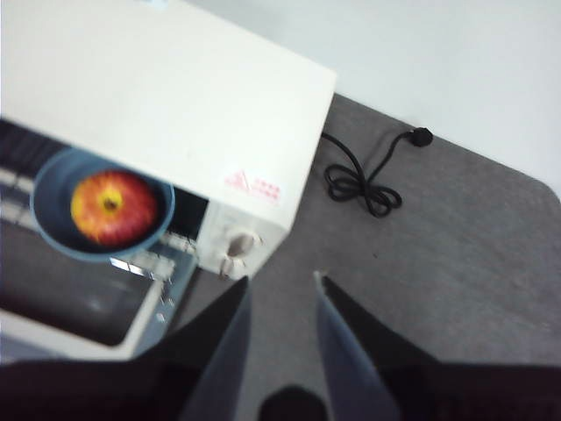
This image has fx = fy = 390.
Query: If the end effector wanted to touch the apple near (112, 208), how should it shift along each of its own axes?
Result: You'd move 15.5 cm to the left, 5.5 cm down and 21.6 cm forward.
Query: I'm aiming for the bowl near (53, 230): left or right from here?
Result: Left for the bowl near (53, 230).
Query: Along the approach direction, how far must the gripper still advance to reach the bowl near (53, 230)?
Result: 20.5 cm along the approach axis.
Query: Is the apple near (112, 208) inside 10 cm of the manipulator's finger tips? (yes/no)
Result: no
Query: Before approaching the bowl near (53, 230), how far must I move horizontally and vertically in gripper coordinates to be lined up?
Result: The in-plane displacement from the gripper axis to the bowl near (53, 230) amounts to 20.6 cm to the left and 7.2 cm down.
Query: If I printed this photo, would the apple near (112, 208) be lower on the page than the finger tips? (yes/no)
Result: No.
